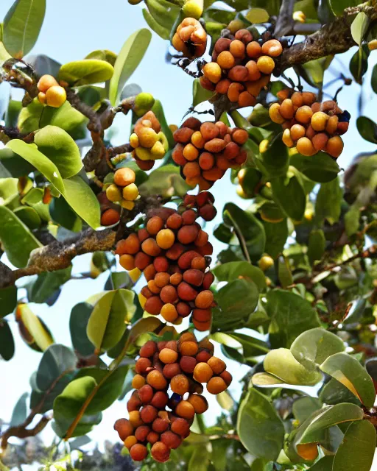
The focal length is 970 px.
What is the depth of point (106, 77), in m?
0.904
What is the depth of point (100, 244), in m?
0.891
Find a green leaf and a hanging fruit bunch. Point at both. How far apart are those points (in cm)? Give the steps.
Green leaf: pixel (128, 62), depth ≈ 88.9 cm
Hanging fruit bunch: pixel (174, 262), depth ≈ 81.9 cm
Gap in the image plane ≈ 18.7 cm
Depth gap = 88.9 - 81.9 = 7.0 cm
Total distance = √(gap in the image plane² + depth gap²) = √(18.7² + 7.0²) = 20.0 cm
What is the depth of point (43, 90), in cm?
85.6
